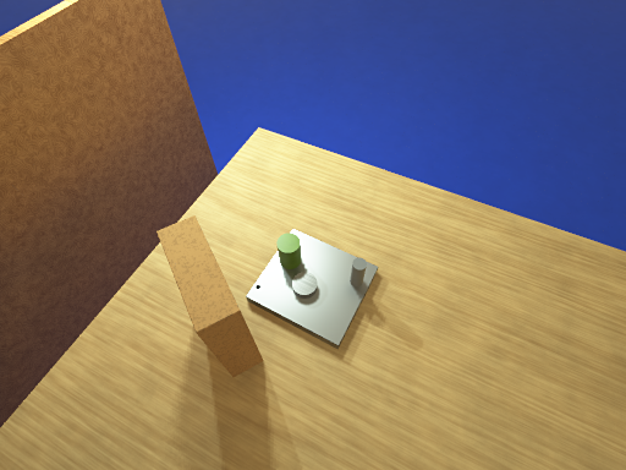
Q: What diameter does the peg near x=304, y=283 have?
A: Roughly 0.043 m
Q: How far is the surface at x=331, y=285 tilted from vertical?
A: Roughly 90 degrees
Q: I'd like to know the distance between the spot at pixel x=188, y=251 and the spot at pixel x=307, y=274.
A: Roughly 0.230 m
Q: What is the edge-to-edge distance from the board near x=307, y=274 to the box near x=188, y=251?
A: Roughly 0.018 m
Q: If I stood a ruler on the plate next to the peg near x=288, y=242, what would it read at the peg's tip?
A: Roughly 0.056 m
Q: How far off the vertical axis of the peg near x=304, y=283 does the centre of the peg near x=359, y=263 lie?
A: Roughly 0.089 m
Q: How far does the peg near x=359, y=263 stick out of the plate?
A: Roughly 0.062 m
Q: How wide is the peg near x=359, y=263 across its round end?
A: Roughly 0.022 m
